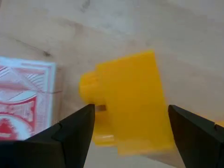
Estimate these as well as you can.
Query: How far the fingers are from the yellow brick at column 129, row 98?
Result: Roughly 1.4 centimetres.
